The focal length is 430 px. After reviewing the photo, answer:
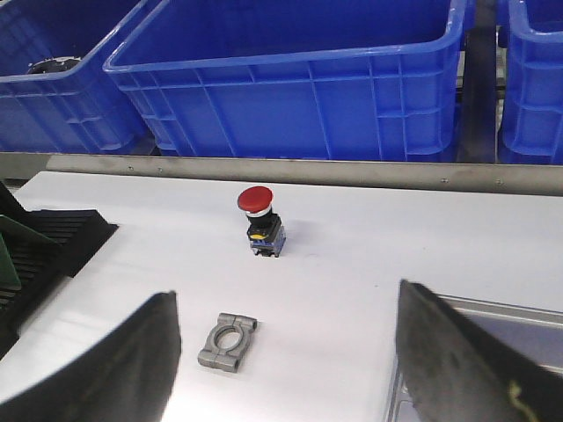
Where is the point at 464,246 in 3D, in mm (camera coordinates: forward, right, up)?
(437, 187, -46)

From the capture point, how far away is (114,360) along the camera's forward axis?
0.264ft

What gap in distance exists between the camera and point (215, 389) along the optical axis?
0.376 meters

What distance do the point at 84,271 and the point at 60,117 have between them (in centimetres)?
26.0

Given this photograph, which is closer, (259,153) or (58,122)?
(259,153)

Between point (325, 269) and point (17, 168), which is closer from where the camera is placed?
point (325, 269)

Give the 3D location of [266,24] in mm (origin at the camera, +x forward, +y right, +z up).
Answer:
(768, -21, 312)

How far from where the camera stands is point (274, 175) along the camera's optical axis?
0.591 meters

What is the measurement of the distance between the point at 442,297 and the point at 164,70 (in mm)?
392

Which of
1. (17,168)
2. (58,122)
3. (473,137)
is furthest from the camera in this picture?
(17,168)

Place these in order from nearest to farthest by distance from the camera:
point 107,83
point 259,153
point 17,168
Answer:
1. point 259,153
2. point 107,83
3. point 17,168

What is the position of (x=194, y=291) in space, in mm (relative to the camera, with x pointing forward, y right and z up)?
(471, -91, -98)

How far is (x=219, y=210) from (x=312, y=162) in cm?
13.8

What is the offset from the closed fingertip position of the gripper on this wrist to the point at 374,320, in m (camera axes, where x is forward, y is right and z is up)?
(0.279, 0.084, -0.077)

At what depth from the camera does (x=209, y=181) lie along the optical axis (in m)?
0.631

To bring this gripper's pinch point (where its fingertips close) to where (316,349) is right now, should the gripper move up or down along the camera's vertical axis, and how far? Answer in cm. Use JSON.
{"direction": "down", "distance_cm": 9.9}

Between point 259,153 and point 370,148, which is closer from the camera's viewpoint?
point 370,148

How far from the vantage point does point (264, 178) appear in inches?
23.67

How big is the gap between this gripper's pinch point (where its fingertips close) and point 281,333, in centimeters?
30.3

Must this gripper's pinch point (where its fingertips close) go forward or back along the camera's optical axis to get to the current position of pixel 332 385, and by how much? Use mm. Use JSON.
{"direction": "forward", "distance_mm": 241}

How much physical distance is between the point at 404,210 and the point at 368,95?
0.448 feet

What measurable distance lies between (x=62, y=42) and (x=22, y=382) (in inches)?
30.71

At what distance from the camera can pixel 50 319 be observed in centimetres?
48.6

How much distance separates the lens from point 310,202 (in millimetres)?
544

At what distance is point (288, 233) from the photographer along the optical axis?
508mm

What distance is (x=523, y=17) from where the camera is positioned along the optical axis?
39.2 centimetres

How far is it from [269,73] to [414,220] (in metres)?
0.228
